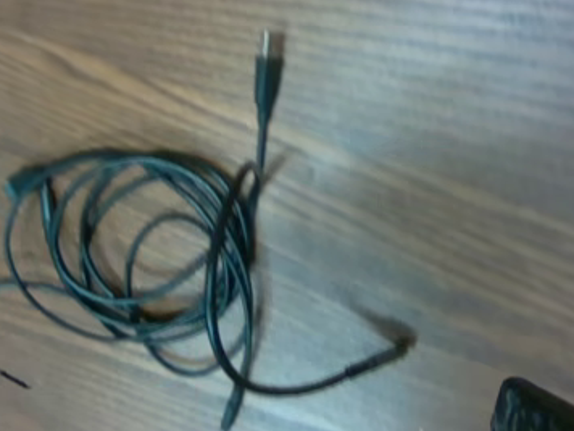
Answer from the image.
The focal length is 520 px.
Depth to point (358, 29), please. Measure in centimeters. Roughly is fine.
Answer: Its depth is about 28 cm.
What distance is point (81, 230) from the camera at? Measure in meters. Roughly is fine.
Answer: 0.34 m.
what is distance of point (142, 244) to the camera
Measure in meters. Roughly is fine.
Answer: It's about 0.34 m away.
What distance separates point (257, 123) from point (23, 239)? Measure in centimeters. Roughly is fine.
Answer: roughly 20 cm
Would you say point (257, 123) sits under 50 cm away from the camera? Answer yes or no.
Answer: yes
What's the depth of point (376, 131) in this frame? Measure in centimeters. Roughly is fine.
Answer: Depth: 29 cm.
